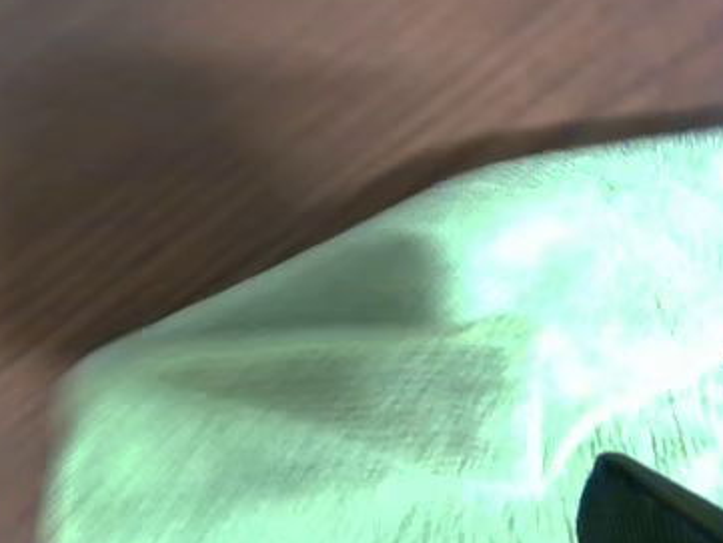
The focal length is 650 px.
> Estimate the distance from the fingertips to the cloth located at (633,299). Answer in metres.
The fingertips are 0.12 metres from the cloth.
